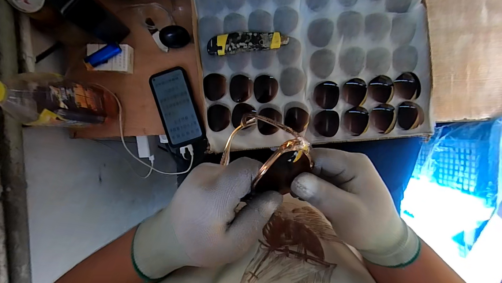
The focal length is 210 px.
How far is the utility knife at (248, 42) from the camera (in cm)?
42.1
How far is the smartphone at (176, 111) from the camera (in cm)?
46.5
